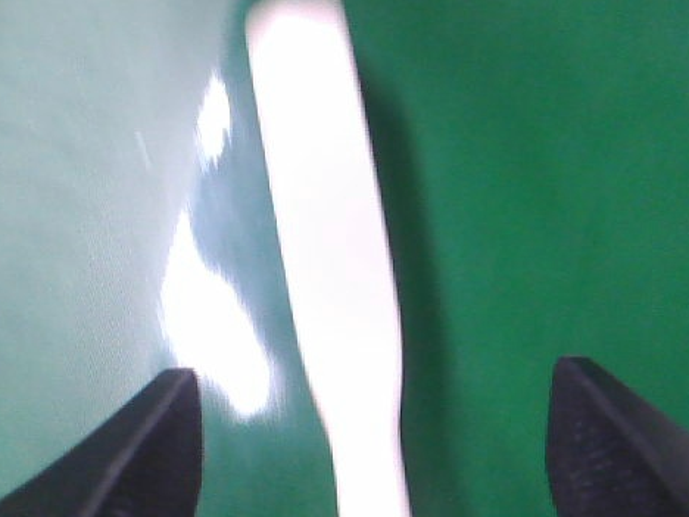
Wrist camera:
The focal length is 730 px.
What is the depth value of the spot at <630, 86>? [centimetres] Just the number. 31.2
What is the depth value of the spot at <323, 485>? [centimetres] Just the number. 30.3
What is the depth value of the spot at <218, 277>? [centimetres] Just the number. 31.8
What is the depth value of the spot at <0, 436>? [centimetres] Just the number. 31.8
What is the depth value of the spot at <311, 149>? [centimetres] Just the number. 26.2
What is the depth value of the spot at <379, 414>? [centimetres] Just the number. 24.5
